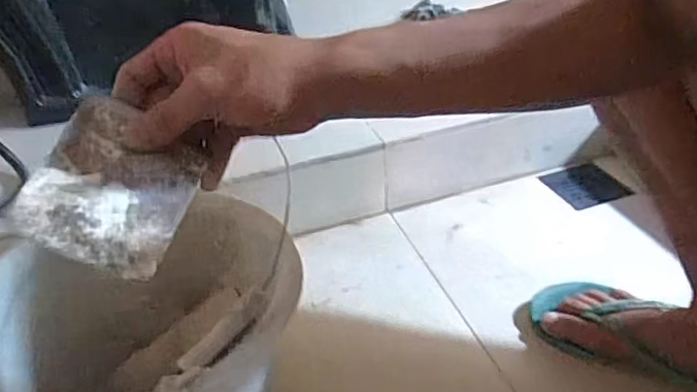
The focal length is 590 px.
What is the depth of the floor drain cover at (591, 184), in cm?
87.2
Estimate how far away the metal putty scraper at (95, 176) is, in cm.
33.0
